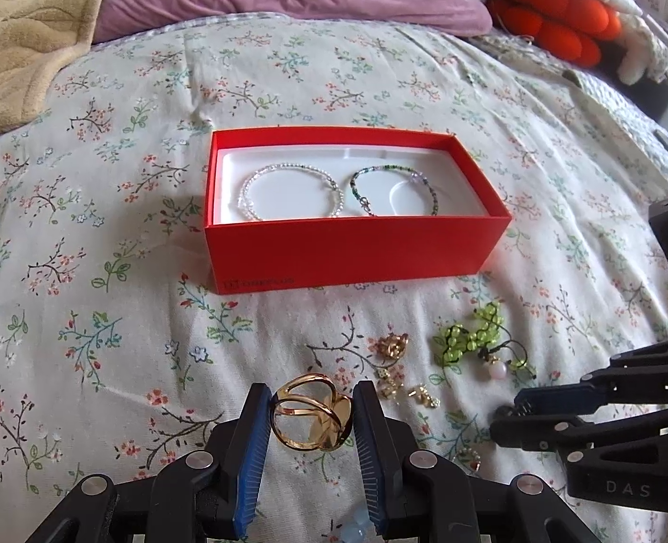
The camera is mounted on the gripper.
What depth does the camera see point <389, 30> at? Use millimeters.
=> Approximately 458mm.
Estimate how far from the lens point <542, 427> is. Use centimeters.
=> Approximately 13.8cm.
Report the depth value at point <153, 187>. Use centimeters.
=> Approximately 24.4cm.
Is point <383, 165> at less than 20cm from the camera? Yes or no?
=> no
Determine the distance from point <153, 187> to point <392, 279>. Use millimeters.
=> Looks like 194mm.
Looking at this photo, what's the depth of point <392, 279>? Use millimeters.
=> I'd say 226mm.
